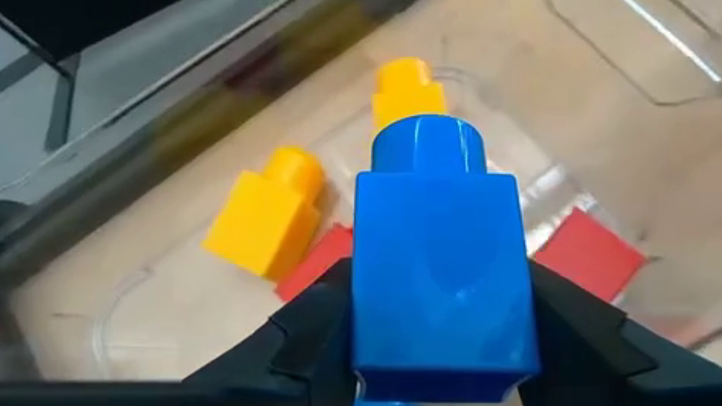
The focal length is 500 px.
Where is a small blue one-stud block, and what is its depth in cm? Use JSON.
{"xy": [438, 266], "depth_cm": 8.8}
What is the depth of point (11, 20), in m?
1.201
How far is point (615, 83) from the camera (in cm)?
24.4
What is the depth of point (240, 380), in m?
0.060
